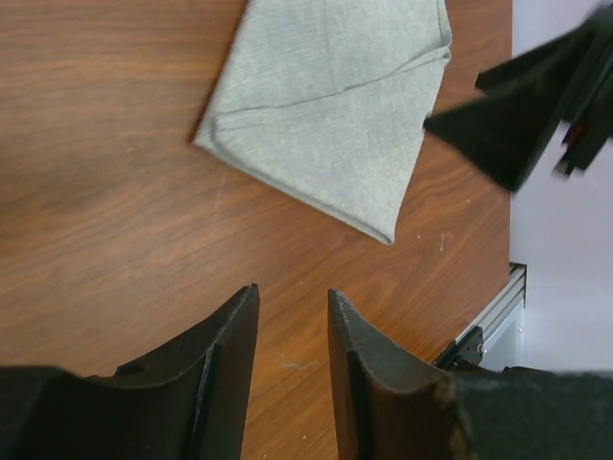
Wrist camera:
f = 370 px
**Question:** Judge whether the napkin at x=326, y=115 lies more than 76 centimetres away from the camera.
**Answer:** Nope.

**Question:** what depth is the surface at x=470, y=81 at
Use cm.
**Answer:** Maybe 49.0 centimetres.

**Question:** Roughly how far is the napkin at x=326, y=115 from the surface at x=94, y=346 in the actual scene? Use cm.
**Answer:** ~24.5 centimetres

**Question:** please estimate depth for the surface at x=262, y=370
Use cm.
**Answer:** Around 32.8 centimetres.

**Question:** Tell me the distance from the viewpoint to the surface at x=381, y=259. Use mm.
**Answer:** Somewhere near 419 millimetres.

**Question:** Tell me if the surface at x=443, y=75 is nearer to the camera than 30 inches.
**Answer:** Yep.

